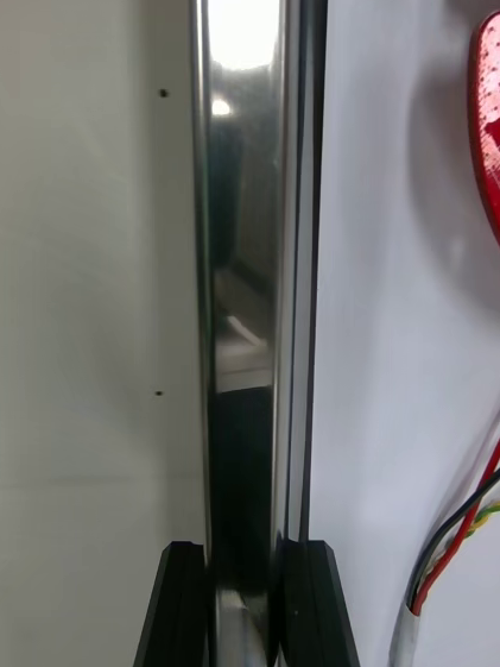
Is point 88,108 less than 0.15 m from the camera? Yes
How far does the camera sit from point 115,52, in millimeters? About 104 mm
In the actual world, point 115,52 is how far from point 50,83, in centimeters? About 1.6 cm
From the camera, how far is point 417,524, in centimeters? About 15.8 cm
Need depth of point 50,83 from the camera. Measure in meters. About 0.105 m
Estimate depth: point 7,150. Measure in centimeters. About 10.8 cm
